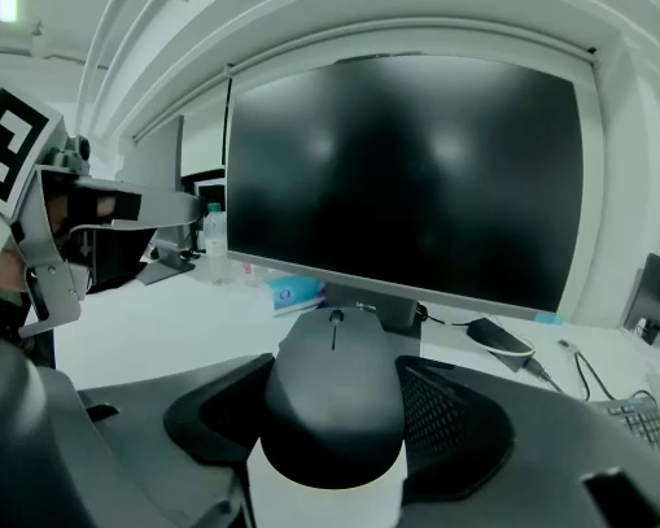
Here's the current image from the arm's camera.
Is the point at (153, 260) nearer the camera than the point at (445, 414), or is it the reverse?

The point at (445, 414)

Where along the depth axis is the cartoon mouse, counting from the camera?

I can't see the cartoon mouse here.

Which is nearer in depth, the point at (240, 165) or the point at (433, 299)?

The point at (433, 299)

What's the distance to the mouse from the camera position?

~0.067m

